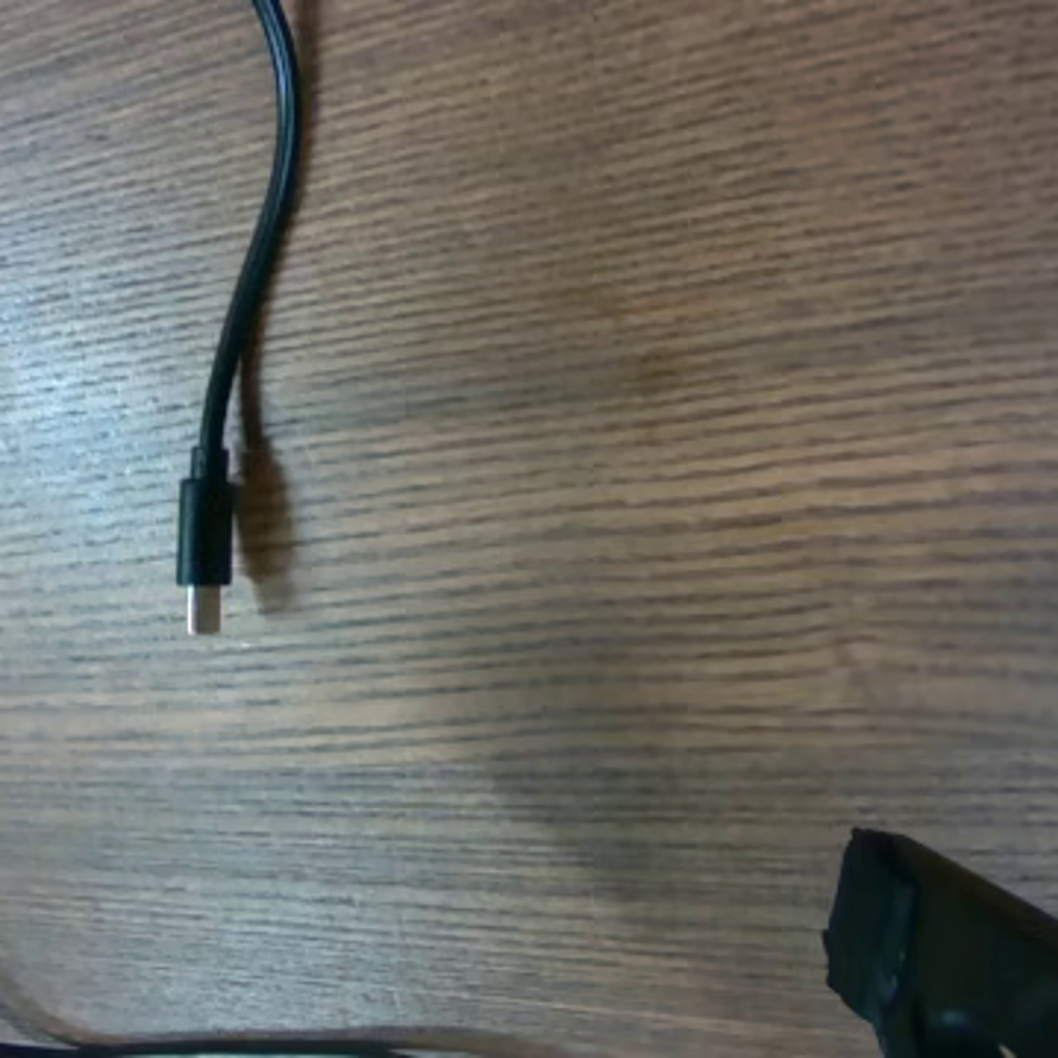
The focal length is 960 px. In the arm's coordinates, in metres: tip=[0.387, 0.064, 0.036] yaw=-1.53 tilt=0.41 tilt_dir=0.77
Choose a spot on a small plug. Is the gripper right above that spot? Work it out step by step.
Small plug: at (207, 498)
Spot straight below the gripper: (487, 724)
Offset right in the image ≈ -0.042 m
Offset up in the image ≈ 0.033 m
Image right, in the arm's axes = (cos(yaw), sin(yaw)) = (cos(-1.53), sin(-1.53)) = (0.041, -0.999)
Image up, in the arm's axes = (-sin(yaw), cos(yaw)) = (0.999, 0.041)
Move = offset right × image right + offset up × image up = -0.042 × (0.041, -0.999) + 0.033 × (0.999, 0.041) = (0.031, 0.043) m
Target = tip + move = (0.387, 0.064) + (0.031, 0.043) = (0.418, 0.107) m
Length of the move = √(0.031² + 0.043²) = 0.053 m
Lined up (within 0.02 m)? 0.053 ≥ 0.02, so no
